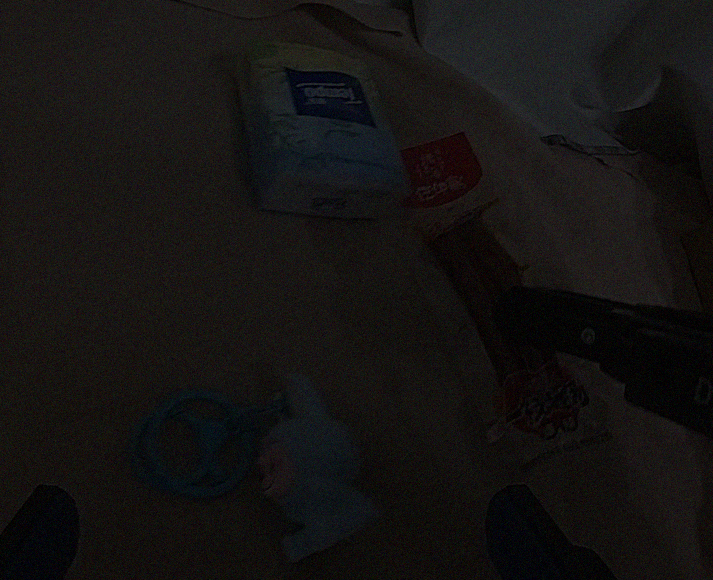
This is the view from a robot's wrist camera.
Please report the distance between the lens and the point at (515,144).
268 mm, roughly.
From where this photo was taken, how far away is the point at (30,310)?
It's 124 mm away.
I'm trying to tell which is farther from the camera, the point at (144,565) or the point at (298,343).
The point at (298,343), by depth.
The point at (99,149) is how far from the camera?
I'd estimate 158 mm.
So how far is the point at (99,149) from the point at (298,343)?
About 92 mm, straight-line.
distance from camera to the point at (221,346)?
It's about 145 mm away.
